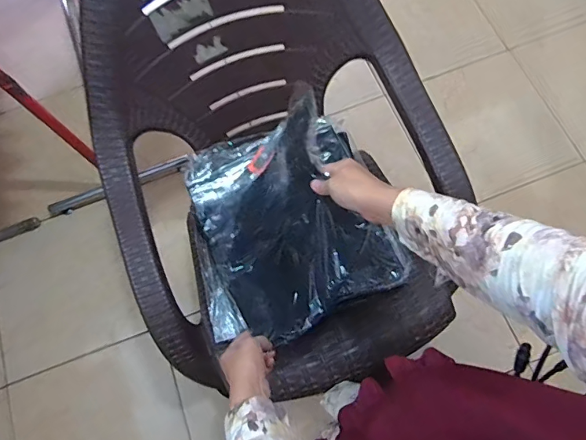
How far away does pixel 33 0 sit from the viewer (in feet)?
5.296

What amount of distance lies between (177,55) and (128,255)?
0.352m

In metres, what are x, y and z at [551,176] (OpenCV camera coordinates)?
(0.704, -0.119, 1.230)

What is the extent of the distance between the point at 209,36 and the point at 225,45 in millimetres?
31

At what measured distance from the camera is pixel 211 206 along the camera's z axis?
0.837 m

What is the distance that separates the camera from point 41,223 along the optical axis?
1240 mm

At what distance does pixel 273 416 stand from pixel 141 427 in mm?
804

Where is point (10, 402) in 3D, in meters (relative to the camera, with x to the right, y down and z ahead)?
(-0.672, 0.433, 1.074)

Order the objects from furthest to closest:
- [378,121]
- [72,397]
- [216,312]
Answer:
[378,121], [72,397], [216,312]

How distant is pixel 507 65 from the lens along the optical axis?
132.0 cm

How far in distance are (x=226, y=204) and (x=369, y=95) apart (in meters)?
0.701

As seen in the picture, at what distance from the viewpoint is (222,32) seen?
79.1 cm

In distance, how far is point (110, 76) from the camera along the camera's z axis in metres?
0.733

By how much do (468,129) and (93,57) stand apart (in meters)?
1.014

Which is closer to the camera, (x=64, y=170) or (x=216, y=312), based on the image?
(x=216, y=312)

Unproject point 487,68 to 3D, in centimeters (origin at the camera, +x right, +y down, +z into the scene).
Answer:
(57.6, -44.9, 133.6)

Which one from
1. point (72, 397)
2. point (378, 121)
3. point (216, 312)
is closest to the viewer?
point (216, 312)

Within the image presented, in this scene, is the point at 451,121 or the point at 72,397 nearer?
the point at 72,397

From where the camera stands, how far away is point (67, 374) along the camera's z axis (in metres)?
1.111

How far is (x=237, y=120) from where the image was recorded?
0.887 metres

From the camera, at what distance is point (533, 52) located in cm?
131.4

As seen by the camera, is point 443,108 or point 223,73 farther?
point 443,108

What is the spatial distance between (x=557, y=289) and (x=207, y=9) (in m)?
0.675
